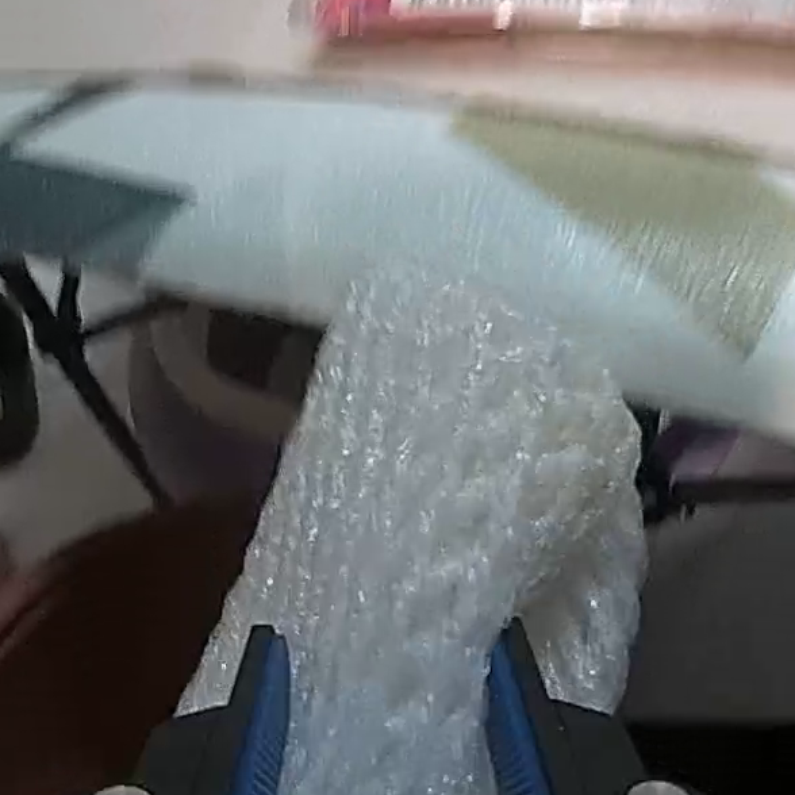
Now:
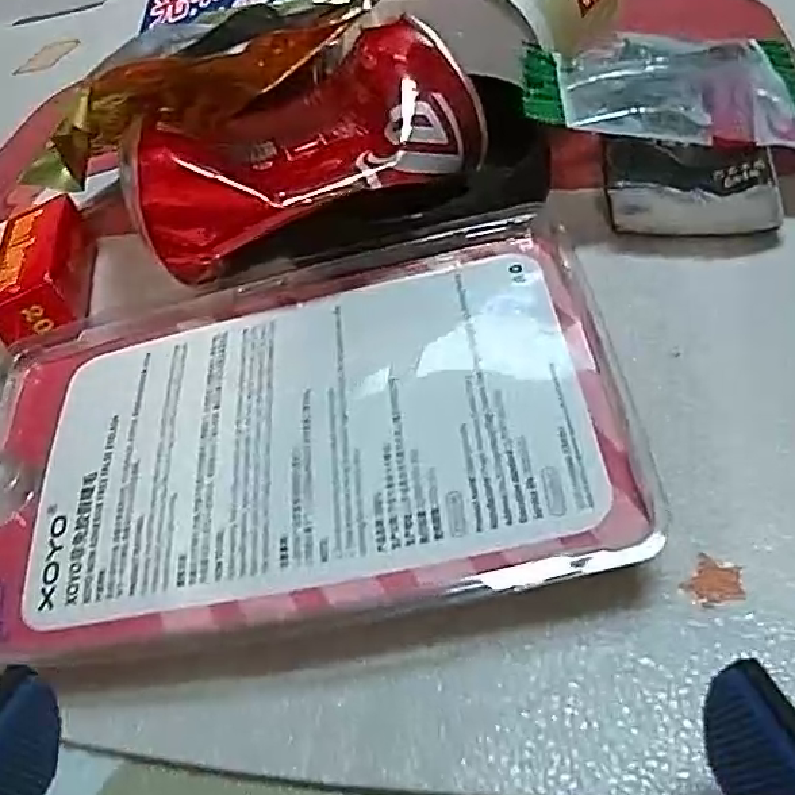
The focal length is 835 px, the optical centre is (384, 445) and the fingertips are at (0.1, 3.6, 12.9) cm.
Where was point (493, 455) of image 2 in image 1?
out of view
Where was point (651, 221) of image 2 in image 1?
out of view
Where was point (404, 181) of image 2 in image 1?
out of view
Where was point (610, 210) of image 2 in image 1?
out of view
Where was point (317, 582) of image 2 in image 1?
[660, 12]
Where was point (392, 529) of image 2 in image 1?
[717, 1]
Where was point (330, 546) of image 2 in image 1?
[671, 1]
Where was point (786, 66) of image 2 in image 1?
out of view
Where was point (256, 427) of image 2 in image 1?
out of view
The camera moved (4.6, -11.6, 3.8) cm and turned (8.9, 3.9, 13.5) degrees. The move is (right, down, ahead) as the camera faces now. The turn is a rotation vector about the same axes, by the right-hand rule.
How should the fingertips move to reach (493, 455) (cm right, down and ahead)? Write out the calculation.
Match in image 1: out of view, so can't triangulate
Estimated depth ≈ 16.8 cm
Right of the camera = (x − centre x) × depth ÷ focal length = (493 − 384) × 16.8 ÷ 835 = 2.2 cm
Down from the camera = (y − centre y) × depth ÷ focal length = (455 − 445) × 16.8 ÷ 835 = 0.2 cm
From the fingertips = (right, down, depth) − fingertips = (2.2, 0.2, 16.8) − (0.1, 3.6, 12.9) = (2.1, -3.4, 3.9) cm
Would closing now pinch that exact spot? no
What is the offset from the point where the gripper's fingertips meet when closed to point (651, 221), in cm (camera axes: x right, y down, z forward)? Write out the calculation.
Match in image 1: out of view, so can't triangulate
Estimated depth ≈ 21.3 cm
Right of the camera ≈ 7.2 cm
Down from the camera ≈ -6.1 cm
From the fingertips = (right, down, depth) − fingertips = (7.2, -6.1, 21.3) − (0.1, 3.6, 12.9) = (7.1, -9.7, 8.4) cm
Would closing now pinch that exact spot? no
